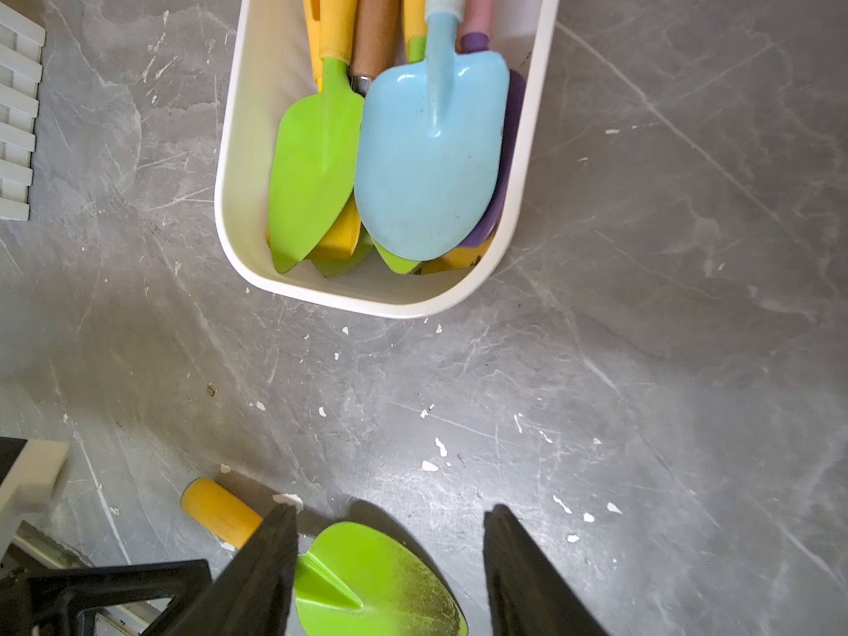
Looking at the image, how far left or right of the fingertips is the shovel at pixel <370, 583> in millimeters?
Something like 9mm to the left.

In this picture, how far from the camera is the shovel at pixel <370, 583> in millimeters?
Estimated at 212mm.

What advance is still needed to bring the fingertips level with the storage box at pixel <359, 300> in millimeters?
Roughly 89mm ahead of the tips.

Tell me the sideways distance I'd have to cover to line up with the storage box at pixel <359, 300>. [millimeters]
Approximately 12mm to the left.

